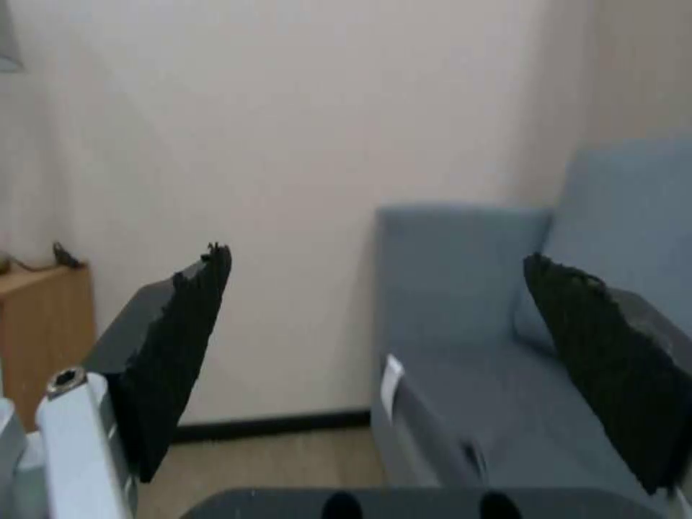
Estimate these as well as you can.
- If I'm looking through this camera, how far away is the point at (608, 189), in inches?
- Close to 32.7 in.
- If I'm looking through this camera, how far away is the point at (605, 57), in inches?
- Close to 44.8 in.
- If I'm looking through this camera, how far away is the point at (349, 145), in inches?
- Close to 42.3 in.
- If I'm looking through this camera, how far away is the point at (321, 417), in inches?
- Close to 44.6 in.
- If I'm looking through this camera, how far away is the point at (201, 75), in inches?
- Close to 39.0 in.
